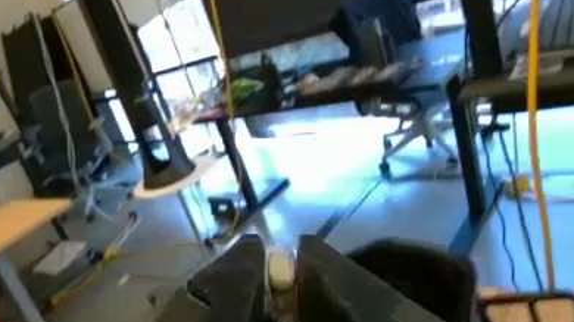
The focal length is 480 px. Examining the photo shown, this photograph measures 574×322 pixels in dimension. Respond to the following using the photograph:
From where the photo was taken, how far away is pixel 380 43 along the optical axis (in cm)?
221.1

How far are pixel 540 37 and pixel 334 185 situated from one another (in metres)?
2.628

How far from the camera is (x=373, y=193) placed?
3181mm

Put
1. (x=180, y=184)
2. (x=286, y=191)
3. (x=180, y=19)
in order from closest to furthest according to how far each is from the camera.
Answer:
(x=180, y=184) → (x=286, y=191) → (x=180, y=19)

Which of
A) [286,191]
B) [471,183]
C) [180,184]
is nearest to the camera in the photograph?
[180,184]

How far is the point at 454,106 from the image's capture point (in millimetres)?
2278

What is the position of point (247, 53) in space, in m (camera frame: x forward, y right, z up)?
(3.709, -0.312, 0.829)

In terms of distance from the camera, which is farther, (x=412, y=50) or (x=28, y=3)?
(x=28, y=3)

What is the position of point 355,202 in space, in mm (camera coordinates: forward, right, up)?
(3160, 431, -269)

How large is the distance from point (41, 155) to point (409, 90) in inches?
116.60

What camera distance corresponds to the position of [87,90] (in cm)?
390.5

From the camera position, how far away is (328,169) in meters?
3.789

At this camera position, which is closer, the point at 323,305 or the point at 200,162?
the point at 323,305

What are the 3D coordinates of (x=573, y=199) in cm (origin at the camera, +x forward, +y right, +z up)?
(237.6, 131.6, -18.1)

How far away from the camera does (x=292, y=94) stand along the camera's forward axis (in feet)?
7.727

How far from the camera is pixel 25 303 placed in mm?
2522

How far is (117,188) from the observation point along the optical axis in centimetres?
409.5

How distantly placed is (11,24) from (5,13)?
93 millimetres

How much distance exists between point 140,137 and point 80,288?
156.9 centimetres

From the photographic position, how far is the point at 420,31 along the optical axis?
297.3 centimetres

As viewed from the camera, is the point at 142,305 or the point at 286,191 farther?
the point at 286,191

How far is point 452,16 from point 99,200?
3.151 metres

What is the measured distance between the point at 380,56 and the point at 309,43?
1.361 metres
